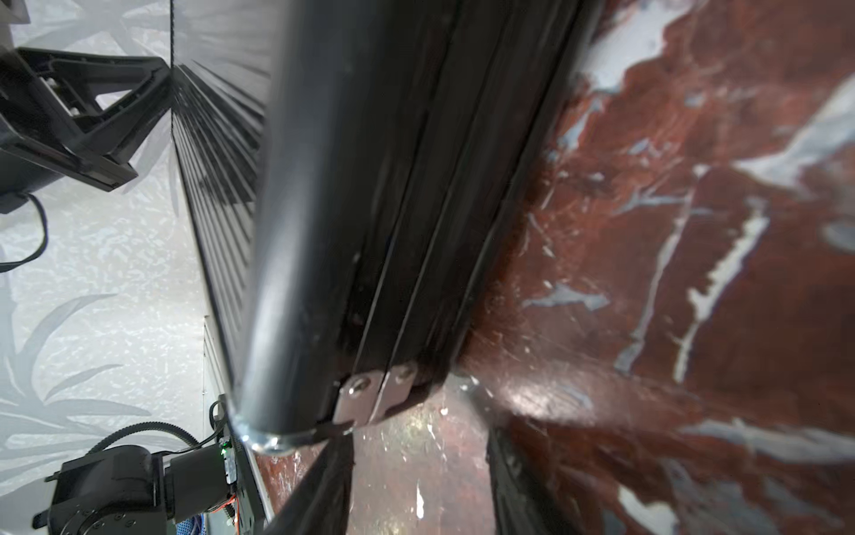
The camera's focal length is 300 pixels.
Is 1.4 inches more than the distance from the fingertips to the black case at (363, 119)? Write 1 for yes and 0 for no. 0
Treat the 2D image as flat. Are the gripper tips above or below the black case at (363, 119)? below
